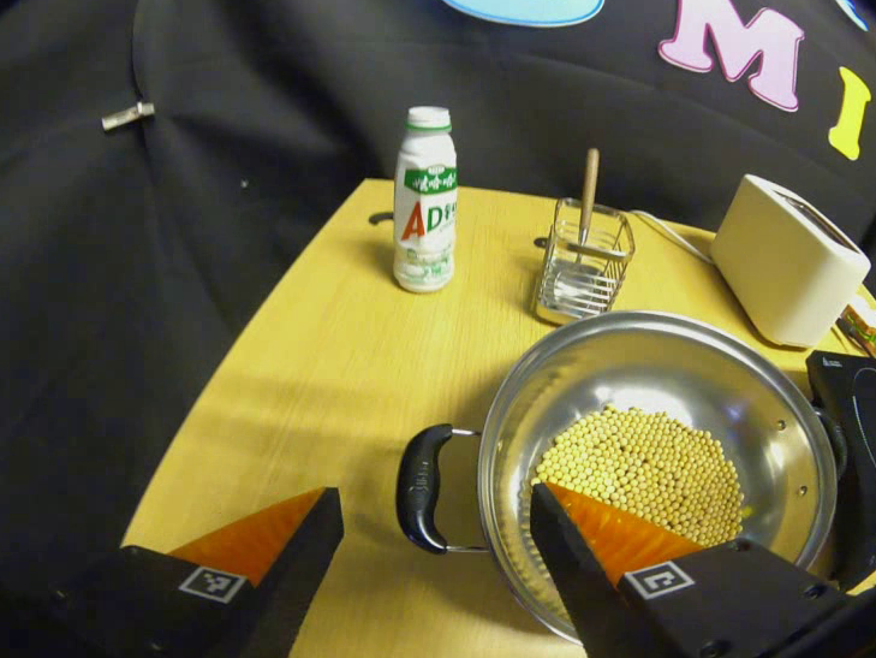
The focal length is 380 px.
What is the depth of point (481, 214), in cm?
54.1
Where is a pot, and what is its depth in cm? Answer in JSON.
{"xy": [649, 361], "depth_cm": 27.4}
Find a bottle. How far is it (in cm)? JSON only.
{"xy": [424, 162], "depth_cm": 29.8}
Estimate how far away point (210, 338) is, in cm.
67.4
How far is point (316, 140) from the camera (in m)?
0.587
